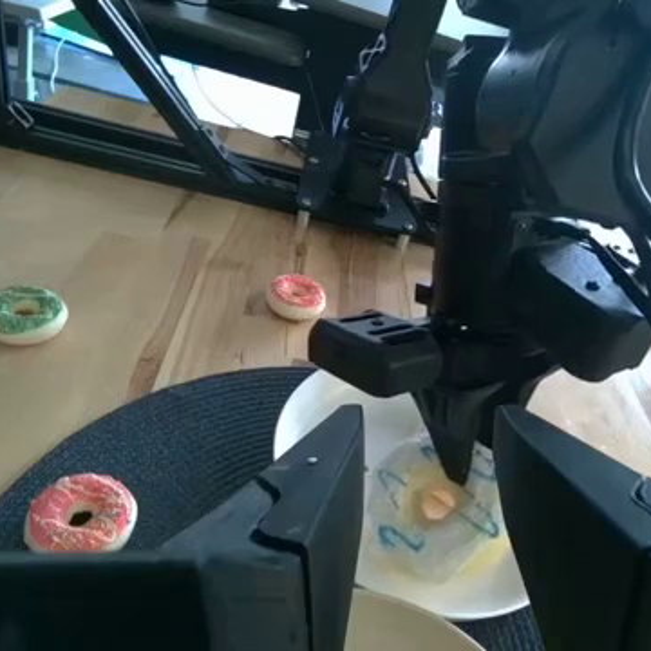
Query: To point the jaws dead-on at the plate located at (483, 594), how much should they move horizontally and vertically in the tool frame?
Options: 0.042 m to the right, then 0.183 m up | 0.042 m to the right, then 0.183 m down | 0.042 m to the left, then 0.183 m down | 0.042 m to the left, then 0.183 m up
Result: 0.042 m to the right, then 0.183 m down
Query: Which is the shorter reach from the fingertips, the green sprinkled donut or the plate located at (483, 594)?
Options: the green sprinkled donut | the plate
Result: the plate
